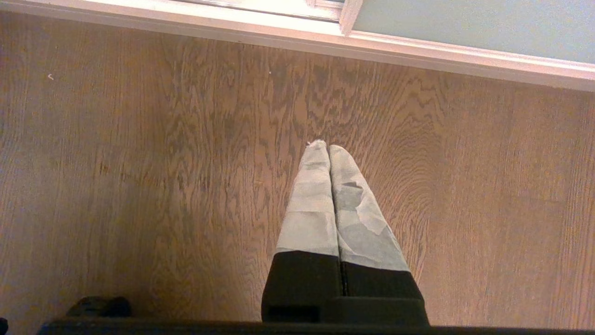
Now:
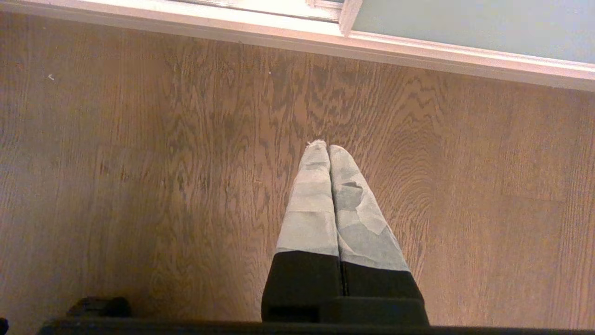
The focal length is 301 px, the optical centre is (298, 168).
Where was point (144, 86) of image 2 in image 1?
[144, 86]
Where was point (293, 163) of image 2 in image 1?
[293, 163]
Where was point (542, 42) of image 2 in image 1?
[543, 42]
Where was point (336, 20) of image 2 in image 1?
[337, 20]
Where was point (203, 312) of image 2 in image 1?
[203, 313]
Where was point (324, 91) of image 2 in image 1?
[325, 91]
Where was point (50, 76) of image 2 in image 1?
[50, 76]
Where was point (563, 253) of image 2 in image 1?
[563, 253]
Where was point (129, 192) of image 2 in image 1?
[129, 192]
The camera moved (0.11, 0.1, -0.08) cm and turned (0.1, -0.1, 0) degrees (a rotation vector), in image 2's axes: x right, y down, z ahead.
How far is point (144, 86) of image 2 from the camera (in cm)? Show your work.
Same point in image 1: (144, 86)
Lens distortion: small
Without the rotation = (144, 86) rotated by (-0.1, 0.1, 0) degrees = (145, 87)
Shift in x = 145 − 144 = 1 px, too small to triangulate
Depth ≈ 54.3 cm
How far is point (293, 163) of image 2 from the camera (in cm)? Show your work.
Same point in image 1: (293, 163)
Lens distortion: small
Without the rotation = (293, 163) rotated by (-0.1, 0.1, 0) degrees = (294, 164)
Shift in x = 294 − 293 = 1 px, too small to triangulate
Depth ≈ 55.1 cm
